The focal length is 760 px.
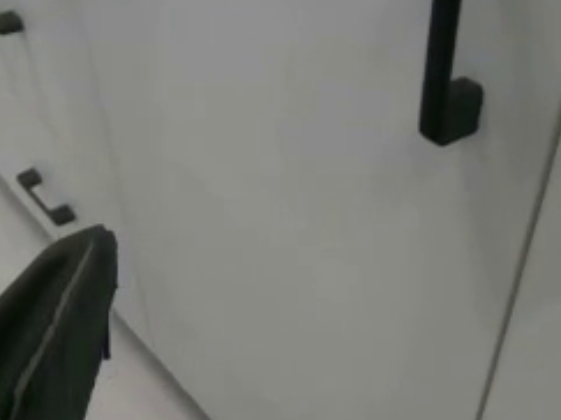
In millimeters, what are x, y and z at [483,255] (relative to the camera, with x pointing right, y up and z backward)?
(86, -19, -313)

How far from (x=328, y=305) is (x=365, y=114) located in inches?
5.49

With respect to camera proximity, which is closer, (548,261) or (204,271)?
(548,261)

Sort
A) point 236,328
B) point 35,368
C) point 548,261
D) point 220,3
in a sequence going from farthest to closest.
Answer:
point 236,328 → point 220,3 → point 548,261 → point 35,368

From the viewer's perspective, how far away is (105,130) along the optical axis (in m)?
0.635

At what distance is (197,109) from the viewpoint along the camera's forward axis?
479 mm

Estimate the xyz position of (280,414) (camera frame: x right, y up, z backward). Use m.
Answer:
(-0.001, -0.157, -0.568)

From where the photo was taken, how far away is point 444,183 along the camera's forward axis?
1.038 feet

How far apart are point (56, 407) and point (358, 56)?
0.261m

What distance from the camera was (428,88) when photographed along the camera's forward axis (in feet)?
0.887

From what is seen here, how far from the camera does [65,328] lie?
3.87 inches

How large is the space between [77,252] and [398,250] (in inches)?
10.49

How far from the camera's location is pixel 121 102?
1.900 ft

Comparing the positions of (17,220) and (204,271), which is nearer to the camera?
(204,271)

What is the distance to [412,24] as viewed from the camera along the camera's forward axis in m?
0.297

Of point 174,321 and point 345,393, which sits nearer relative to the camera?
point 345,393

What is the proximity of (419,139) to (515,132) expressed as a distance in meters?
0.053

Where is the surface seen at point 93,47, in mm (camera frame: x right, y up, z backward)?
(-137, 119, -578)

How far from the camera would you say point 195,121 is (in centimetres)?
48.8

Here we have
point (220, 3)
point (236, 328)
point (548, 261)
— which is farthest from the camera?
point (236, 328)

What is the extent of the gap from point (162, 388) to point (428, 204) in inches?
25.73

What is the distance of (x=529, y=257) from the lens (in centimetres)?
29.0

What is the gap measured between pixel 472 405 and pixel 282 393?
21.6cm
